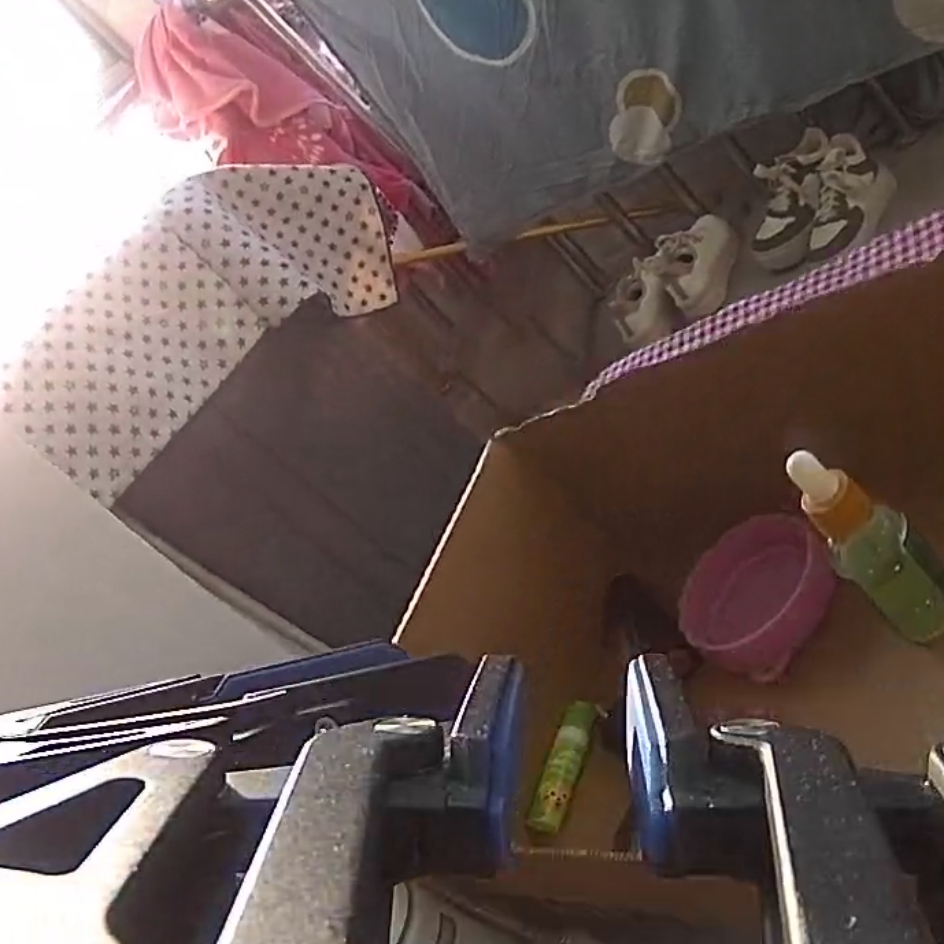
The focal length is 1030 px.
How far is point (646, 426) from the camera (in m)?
0.437
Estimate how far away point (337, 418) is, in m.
1.393
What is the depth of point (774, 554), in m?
0.427
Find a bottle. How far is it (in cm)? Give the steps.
Location: (877, 550)
Edges: (838, 572), (898, 513)
Size in pixels = sqrt((898 - 838)**2 + (572 - 513)**2) = 84 px
Physical size ~ 2.9 cm
Distance = focal length * physical size / size in pixels = 1030 * 2.9 / 84 = 35.6 cm
